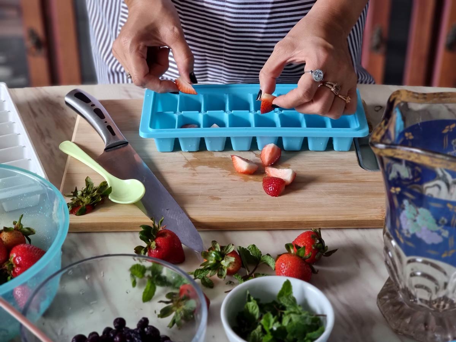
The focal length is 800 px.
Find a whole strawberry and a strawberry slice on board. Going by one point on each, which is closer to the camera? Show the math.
Whole strawberry: pixel (160, 243), depth ≈ 76.6 cm
Strawberry slice on board: pixel (281, 174), depth ≈ 88.1 cm
Depths: 76.6 < 88.1
Answer: whole strawberry
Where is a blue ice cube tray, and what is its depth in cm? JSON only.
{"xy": [241, 121], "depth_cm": 96.6}
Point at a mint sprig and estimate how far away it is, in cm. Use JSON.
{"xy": [152, 279], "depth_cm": 71.0}
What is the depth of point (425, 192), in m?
0.655
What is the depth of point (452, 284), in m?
0.680
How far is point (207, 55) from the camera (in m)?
1.086
